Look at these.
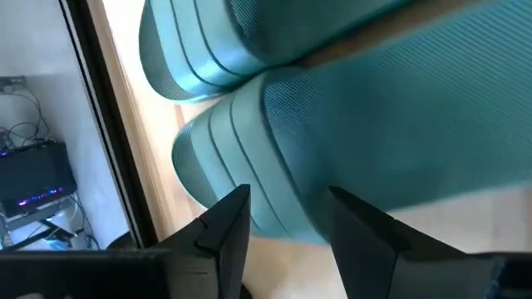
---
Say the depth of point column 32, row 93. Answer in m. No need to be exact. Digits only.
2.3

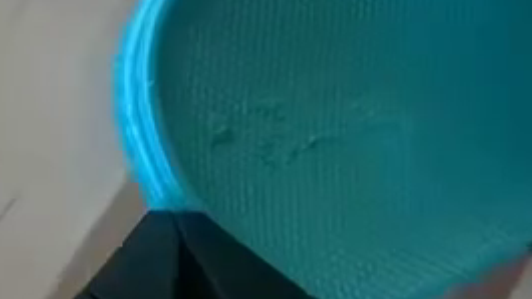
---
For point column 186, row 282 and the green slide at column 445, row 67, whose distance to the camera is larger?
green slide at column 445, row 67

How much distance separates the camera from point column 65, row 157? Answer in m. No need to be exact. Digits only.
0.1

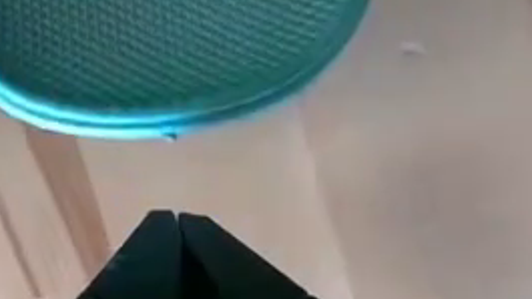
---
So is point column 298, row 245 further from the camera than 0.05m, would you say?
Yep

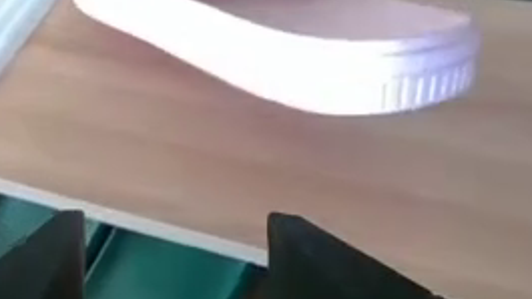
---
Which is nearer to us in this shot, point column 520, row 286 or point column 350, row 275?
point column 350, row 275

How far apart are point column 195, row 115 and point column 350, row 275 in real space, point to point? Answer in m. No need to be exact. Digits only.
0.2

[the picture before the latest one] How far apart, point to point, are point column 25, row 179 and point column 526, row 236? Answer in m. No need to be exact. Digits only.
0.1

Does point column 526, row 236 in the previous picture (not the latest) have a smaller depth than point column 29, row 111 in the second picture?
Nope

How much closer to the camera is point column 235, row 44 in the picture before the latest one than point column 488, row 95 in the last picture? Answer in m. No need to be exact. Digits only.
0.2

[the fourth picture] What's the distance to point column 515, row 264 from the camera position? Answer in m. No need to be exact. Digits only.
0.3

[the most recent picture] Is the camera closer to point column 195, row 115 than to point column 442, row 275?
Nope

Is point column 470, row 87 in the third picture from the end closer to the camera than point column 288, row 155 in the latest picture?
Yep

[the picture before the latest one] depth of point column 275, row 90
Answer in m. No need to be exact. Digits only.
0.1

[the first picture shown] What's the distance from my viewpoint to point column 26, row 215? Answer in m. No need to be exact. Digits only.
2.3

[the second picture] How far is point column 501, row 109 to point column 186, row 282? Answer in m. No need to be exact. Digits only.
0.1

